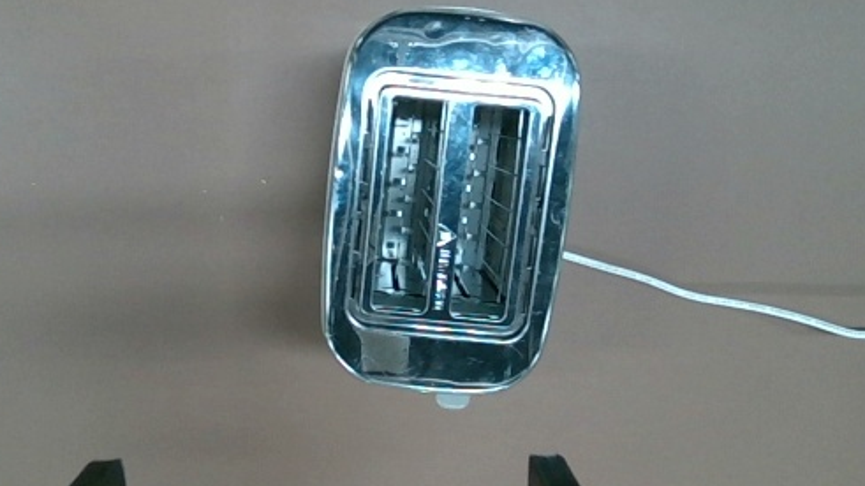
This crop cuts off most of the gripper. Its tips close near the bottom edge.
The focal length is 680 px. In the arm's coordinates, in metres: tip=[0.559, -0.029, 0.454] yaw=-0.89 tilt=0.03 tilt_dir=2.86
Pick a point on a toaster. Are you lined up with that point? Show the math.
Toaster: at (450, 219)
Going straight down, the gripper lands at: (363, 255)
Gap right in the picture ≈ 0.055 m
Gap up in the picture ≈ 0.024 m
Picture right, in the arm's axes = (cos(yaw), sin(yaw)) = (cos(-0.89), sin(-0.89)) = (0.629, -0.777)
Picture up, in the arm's axes = (-sin(yaw), cos(yaw)) = (0.777, 0.629)
Move = gap right × picture right + gap up × picture up = 0.055 × (0.629, -0.777) + 0.024 × (0.777, 0.629) = (0.053, -0.028) m
Target = tip + move = (0.559, -0.029) + (0.053, -0.028) = (0.612, -0.057) m
Distance to move = √(0.053² + (-0.028)²) = 0.060 m
Lined up (within 0.02 m)? 0.060 ≥ 0.02, so no
